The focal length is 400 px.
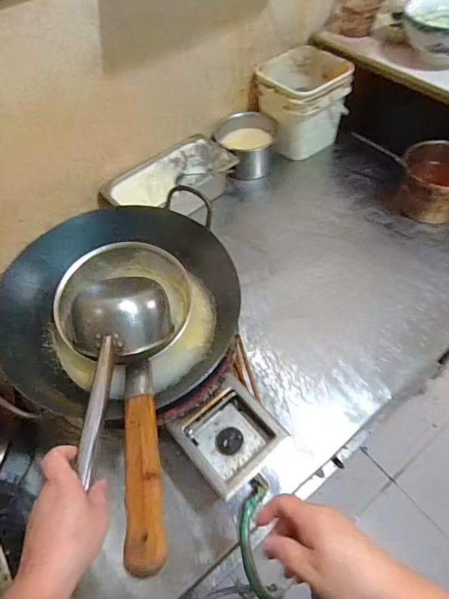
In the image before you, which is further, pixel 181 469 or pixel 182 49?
pixel 182 49

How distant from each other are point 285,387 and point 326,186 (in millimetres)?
606

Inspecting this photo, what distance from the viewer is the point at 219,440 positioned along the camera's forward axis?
630 mm

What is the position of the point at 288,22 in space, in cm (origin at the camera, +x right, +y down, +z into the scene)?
(17.1, -73.4, 106.0)

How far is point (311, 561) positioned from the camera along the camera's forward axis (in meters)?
0.372

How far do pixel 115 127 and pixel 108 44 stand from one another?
0.174 metres

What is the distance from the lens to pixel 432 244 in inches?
36.96

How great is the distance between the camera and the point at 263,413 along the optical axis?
61.6 centimetres

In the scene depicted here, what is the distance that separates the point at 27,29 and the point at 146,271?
47.7 cm

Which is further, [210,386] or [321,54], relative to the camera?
[321,54]

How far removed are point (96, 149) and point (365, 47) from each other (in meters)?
0.738

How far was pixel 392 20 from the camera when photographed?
1.058 metres

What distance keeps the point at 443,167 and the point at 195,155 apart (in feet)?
2.056

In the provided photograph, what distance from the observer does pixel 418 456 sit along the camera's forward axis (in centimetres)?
140.2

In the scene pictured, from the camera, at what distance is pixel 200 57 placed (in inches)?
37.93

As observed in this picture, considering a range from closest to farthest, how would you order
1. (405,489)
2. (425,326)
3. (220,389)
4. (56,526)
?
(56,526)
(220,389)
(425,326)
(405,489)

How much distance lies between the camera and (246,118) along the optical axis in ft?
3.656

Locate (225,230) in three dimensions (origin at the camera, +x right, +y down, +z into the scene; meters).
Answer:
(0.003, -0.175, 1.010)

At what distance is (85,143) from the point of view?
0.926 m

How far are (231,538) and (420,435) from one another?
1.078 metres

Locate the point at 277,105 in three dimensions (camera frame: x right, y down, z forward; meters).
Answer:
(0.139, -0.513, 1.058)

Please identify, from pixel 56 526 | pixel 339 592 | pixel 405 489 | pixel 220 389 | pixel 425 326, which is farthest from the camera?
pixel 405 489

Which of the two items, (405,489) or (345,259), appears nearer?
(345,259)
